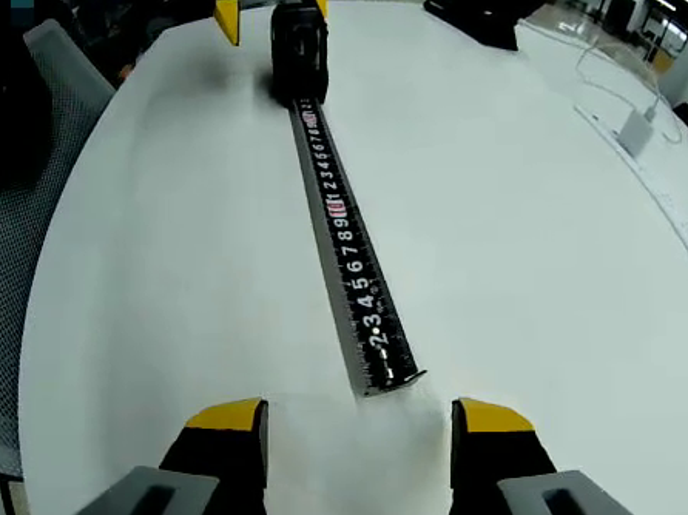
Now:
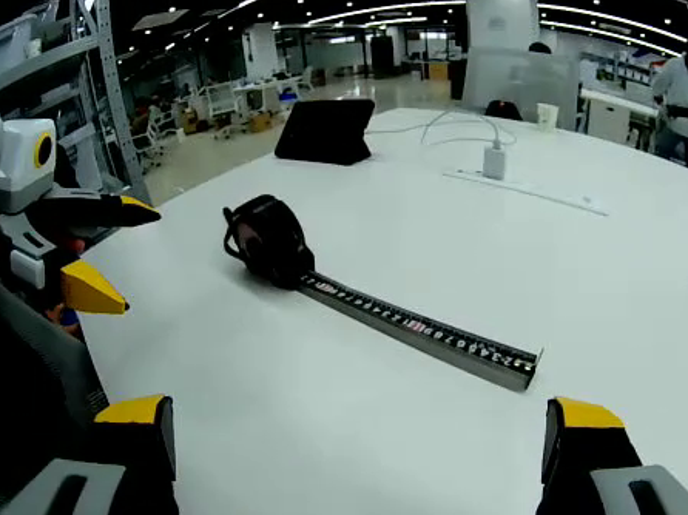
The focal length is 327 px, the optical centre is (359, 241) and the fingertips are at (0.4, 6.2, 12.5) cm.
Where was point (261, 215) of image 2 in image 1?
[287, 18]
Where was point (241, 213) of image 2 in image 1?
[278, 14]
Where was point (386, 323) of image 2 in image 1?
[317, 184]
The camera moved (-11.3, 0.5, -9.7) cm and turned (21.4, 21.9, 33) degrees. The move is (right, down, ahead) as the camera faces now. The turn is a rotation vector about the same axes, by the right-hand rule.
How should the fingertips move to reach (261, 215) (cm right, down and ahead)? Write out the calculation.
In image 1: (287, 18)
Lens distortion: too large to triangulate
Estimated depth ~ 29.9 cm
Right of the camera ~ -9.3 cm
Down from the camera ~ -2.5 cm
From the fingertips = (right, down, depth) - fingertips = (-9.3, -2.5, 29.9) - (0.4, 6.2, 12.5) = (-9.7, -8.7, 17.4) cm
Would the fingertips close on that exact spot? no
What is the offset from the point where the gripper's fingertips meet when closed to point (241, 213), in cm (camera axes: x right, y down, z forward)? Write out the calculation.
In image 1: (278, 14)
Lens distortion: too large to triangulate
Estimated depth ~ 31.1 cm
Right of the camera ~ -11.8 cm
Down from the camera ~ -2.8 cm
From the fingertips = (right, down, depth) - fingertips = (-11.8, -2.8, 31.1) - (0.4, 6.2, 12.5) = (-12.2, -9.0, 18.6) cm
Would the fingertips close on that exact spot? no
